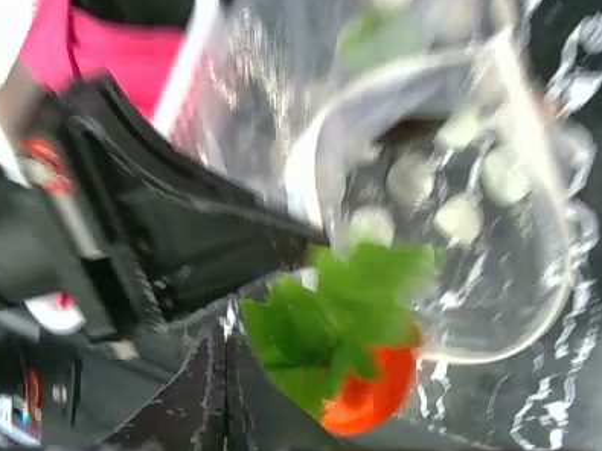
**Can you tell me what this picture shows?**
A blurry close-up of a black gripper near a bright orange-red object with green leaves, with clear plastic containers on a dark veined surface.

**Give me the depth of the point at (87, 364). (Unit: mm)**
524 mm.

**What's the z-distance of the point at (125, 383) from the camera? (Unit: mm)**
498 mm.

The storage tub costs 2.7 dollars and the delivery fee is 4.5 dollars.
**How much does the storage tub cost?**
The storage tub costs 2.7 dollars.

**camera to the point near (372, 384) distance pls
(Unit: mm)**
165 mm.

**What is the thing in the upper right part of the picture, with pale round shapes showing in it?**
It looks like a clear plastic container or bin.

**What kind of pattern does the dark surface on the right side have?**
White marble-like veins

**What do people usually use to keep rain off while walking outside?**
An umbrella

